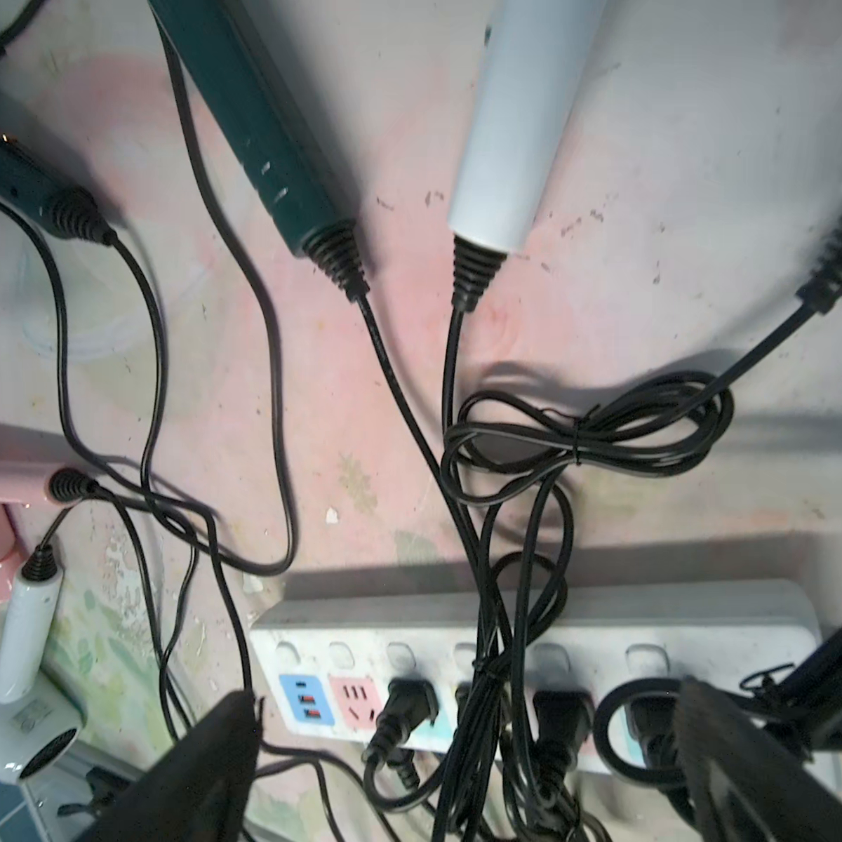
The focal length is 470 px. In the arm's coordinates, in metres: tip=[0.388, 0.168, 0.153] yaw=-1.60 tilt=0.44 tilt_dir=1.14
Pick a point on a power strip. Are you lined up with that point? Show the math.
Power strip: at (713, 633)
Spot straight below the gripper: (577, 468)
Error right in the image ≈ 0.059 m
Error up in the image ≈ -0.044 m
Image right, in the arm's axes = (cos(yaw), sin(yaw)) = (cos(-1.60), sin(-1.60)) = (-0.029, -1.000)
Image up, in the arm's axes = (-sin(yaw), cos(yaw)) = (1.000, -0.029)
Move = error right · image right + error up · image up = 0.059 · (-0.029, -1.000) + (-0.044) · (1.000, -0.029) = (-0.046, -0.058) m
New position = tip + move = (0.388, 0.168) + (-0.046, -0.058) = (0.342, 0.110) m
Distance to move = √((-0.046)² + (-0.058)²) = 0.074 m
Lined up (within 0.02 m)? 0.074 ≥ 0.02, so no
